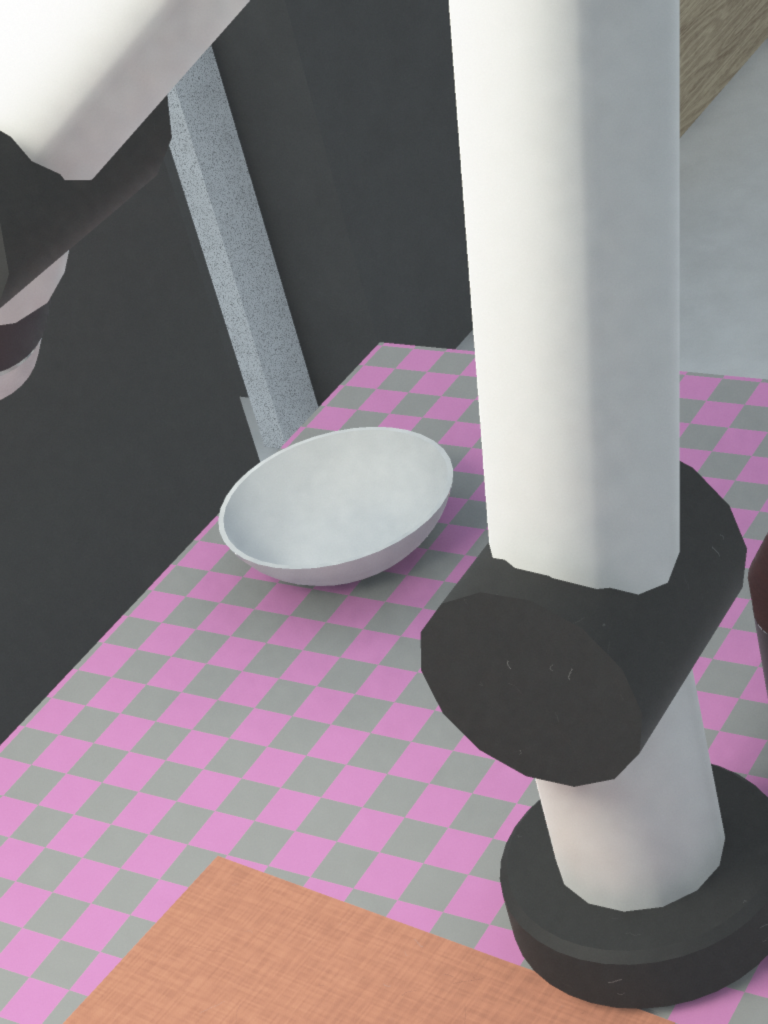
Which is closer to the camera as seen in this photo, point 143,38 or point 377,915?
point 143,38

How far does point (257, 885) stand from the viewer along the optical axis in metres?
0.994

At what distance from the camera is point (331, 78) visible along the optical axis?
230.5 cm

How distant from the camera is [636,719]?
0.776 m

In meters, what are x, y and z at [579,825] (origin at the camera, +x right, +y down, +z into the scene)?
(0.081, 0.129, 0.857)

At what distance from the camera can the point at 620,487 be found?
0.750 metres

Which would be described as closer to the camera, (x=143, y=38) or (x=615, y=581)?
(x=143, y=38)

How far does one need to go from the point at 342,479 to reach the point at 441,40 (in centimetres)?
135.8

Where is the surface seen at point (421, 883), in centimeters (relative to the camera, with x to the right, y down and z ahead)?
(1.8, 17.4, 97.0)

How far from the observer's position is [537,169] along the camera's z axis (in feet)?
2.188

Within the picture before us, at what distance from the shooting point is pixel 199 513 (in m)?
1.503

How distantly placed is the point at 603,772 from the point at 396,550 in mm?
355

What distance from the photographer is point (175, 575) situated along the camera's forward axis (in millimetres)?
1229

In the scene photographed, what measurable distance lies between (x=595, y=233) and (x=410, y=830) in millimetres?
407

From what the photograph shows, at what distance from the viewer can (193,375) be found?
58.16 inches

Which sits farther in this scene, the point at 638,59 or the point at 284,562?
the point at 284,562

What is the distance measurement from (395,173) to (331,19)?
0.219 m
